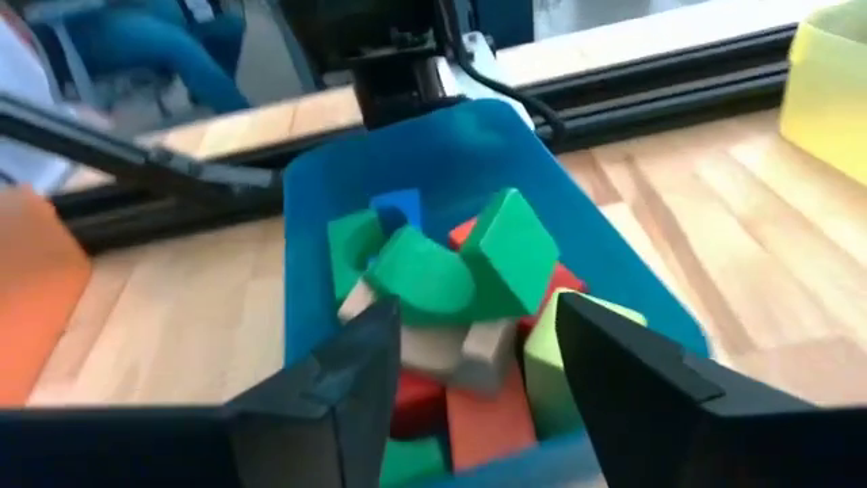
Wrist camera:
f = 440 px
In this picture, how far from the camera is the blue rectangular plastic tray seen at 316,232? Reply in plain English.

Looks like 0.233 m.

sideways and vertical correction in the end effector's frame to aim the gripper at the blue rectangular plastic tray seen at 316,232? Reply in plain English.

You'd move 0.072 m to the left and 0.022 m down.

